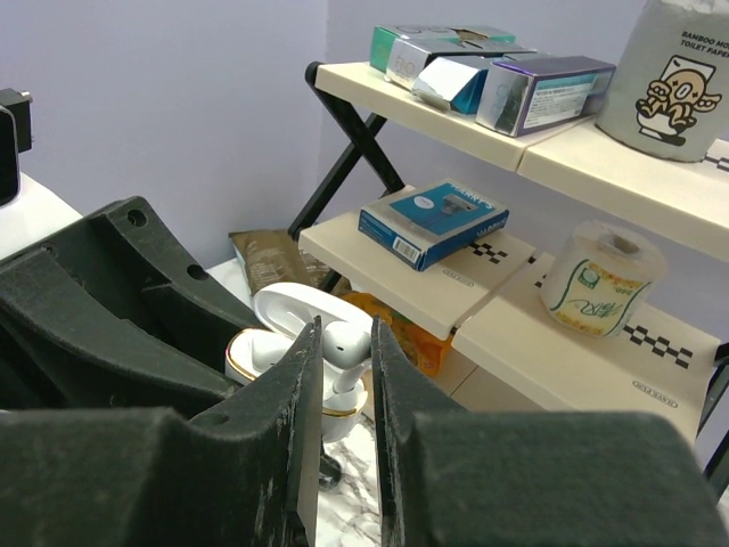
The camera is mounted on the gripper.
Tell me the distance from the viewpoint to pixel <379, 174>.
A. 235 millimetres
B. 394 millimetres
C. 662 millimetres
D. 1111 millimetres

C. 662 millimetres

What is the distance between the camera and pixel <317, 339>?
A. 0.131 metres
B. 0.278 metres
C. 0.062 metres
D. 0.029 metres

A. 0.131 metres

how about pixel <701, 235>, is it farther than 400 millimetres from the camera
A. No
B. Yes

A. No

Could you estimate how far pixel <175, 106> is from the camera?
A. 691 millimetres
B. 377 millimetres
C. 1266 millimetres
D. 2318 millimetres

A. 691 millimetres

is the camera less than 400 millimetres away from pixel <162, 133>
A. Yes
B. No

B. No

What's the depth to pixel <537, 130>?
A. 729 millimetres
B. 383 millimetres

B. 383 millimetres

